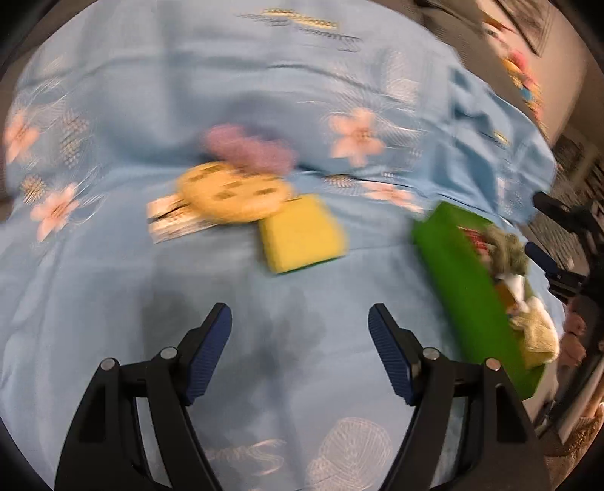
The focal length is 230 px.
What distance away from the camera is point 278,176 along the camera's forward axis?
9.91 inches

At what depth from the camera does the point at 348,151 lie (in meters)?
0.313

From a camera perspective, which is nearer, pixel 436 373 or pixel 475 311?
pixel 436 373

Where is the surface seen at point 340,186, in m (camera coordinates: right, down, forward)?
(0.060, -0.095, 0.353)

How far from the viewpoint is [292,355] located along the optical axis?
17.3cm

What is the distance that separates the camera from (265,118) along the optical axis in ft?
0.843

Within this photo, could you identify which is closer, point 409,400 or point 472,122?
point 409,400

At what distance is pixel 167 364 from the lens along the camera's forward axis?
65 mm

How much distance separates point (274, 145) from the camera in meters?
0.236

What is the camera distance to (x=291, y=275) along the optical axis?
223 mm

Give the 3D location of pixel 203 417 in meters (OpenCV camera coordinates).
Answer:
(-0.073, 0.124, 0.124)

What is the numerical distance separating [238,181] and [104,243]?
170 millimetres

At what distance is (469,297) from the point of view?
0.203m

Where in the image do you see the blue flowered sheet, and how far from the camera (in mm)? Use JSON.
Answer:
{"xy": [113, 302], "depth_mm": 155}

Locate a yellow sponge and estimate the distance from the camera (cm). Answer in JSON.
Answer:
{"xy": [302, 236], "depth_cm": 20.2}

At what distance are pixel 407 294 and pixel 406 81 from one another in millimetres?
310

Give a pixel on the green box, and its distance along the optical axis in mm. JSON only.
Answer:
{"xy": [464, 287], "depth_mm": 211}

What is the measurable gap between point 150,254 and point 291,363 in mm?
171

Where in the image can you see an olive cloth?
(508,251)

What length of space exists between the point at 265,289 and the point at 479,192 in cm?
60.0

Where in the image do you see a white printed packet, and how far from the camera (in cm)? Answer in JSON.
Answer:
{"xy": [170, 223], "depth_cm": 20.7}

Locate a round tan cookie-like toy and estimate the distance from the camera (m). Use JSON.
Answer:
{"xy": [232, 193], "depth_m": 0.208}

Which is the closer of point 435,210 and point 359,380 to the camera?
point 359,380
